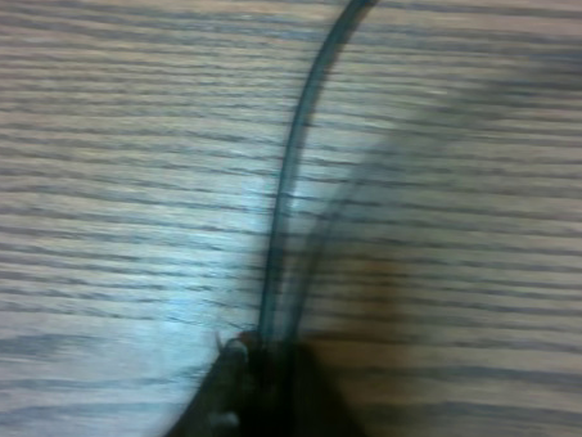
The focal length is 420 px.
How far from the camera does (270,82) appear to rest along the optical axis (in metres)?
0.106

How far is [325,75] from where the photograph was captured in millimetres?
106

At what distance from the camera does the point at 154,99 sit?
10.5 centimetres

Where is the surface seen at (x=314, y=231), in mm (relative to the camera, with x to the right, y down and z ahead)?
(6, 3, 101)

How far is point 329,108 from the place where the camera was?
10.5cm

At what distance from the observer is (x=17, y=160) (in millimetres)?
103

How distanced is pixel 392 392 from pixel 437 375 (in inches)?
0.44

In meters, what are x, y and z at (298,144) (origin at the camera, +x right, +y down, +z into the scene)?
(0.002, -0.018, 0.104)

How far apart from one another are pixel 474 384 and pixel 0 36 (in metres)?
0.148

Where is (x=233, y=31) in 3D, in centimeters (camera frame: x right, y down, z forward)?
(-1.5, -4.9, 10.8)

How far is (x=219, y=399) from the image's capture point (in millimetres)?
66

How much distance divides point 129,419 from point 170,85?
0.268ft

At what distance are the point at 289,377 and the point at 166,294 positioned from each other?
35 millimetres

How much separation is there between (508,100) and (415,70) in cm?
2.4

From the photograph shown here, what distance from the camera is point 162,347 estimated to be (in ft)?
0.321

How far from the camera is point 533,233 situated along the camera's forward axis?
0.102 meters

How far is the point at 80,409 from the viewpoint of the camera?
0.096 m
